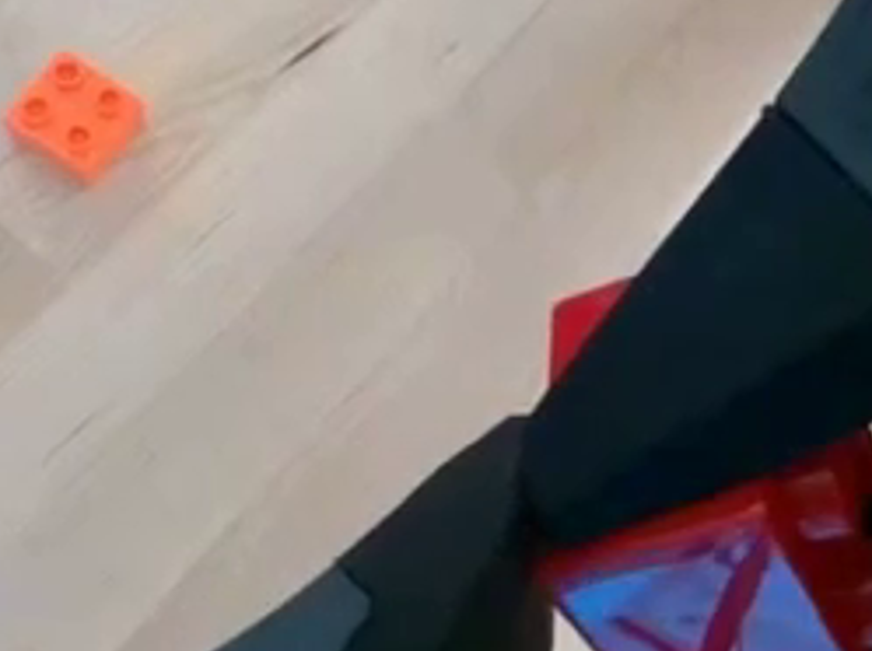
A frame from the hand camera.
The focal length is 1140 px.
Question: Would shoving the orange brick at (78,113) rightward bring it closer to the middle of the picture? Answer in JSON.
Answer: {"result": "yes"}

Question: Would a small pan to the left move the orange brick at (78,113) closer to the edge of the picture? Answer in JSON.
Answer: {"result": "no"}

